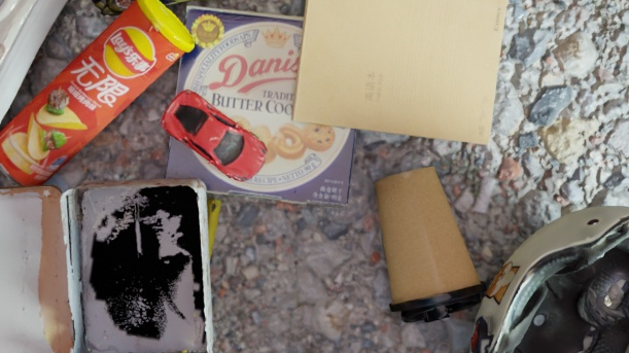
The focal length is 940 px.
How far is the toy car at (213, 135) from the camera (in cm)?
89.5
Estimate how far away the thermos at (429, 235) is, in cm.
90.4
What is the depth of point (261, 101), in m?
0.908
